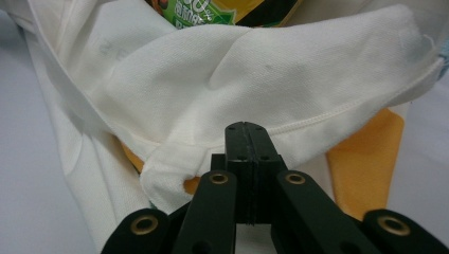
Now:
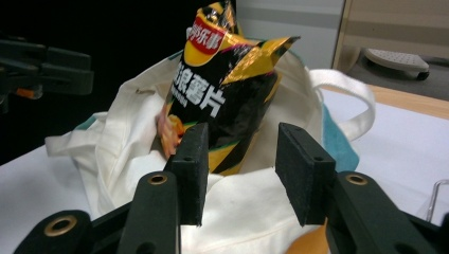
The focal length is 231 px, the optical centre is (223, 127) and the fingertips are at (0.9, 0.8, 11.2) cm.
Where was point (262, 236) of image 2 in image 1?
[308, 125]
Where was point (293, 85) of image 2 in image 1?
out of view
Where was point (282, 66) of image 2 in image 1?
out of view
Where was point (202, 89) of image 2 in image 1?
out of view
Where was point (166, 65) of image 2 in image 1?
out of view
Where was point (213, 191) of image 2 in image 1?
[235, 49]
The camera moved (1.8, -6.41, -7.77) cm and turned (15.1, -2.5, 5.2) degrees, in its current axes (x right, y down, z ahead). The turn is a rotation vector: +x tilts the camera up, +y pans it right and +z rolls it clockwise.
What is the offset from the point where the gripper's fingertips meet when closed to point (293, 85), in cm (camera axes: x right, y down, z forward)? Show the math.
Same point in image 1: out of view, so can't triangulate
Estimated depth: about 25.5 cm
Right of the camera = (x - centre x) * depth / focal length = (293 - 223) * 25.5 / 231 = 7.7 cm
Down from the camera = (y - centre y) * depth / focal length = (85 - 127) * 25.5 / 231 = -4.6 cm
Offset = (right, down, depth) - fingertips = (7.7, -4.6, 25.5) - (0.9, 0.8, 11.2) = (6.8, -5.4, 14.3) cm
If I closed now, would that point be between the fingertips? no
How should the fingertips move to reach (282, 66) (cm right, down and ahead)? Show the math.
Same point in image 1: out of view, so can't triangulate
Estimated depth: about 26.0 cm
Right of the camera = (x - centre x) * depth / focal length = (282 - 223) * 26.0 / 231 = 6.6 cm
Down from the camera = (y - centre y) * depth / focal length = (66 - 127) * 26.0 / 231 = -6.9 cm
Offset = (right, down, depth) - fingertips = (6.6, -6.9, 26.0) - (0.9, 0.8, 11.2) = (5.7, -7.7, 14.8) cm
If I closed now, would that point be between the fingertips? no
